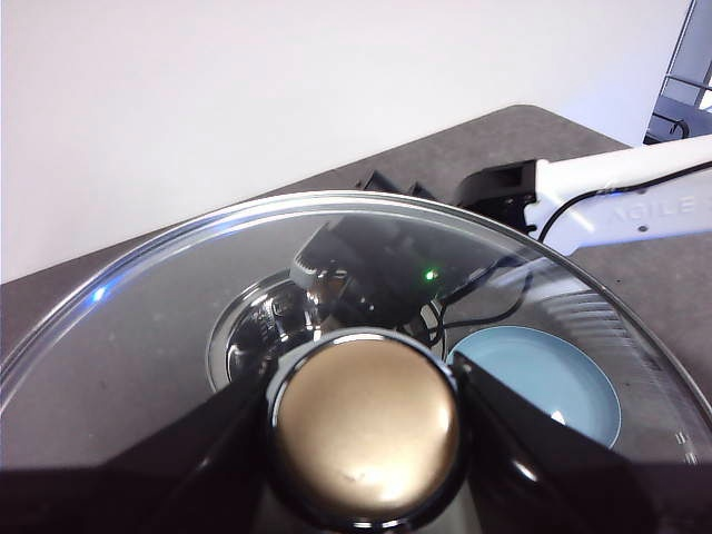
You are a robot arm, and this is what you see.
- viewer distance to the surface at (43, 53) (cm): 66.9
- viewer distance to the surface at (108, 165) (cm): 79.8
- viewer distance to the surface at (539, 477) (cm): 7.9
- viewer distance to the surface at (60, 52) (cm): 67.9
- viewer distance to the surface at (423, 161) (cm): 105.7
- viewer distance to the surface at (513, 502) (cm): 8.9
- the surface at (356, 488) z distance from camera (cm): 9.3
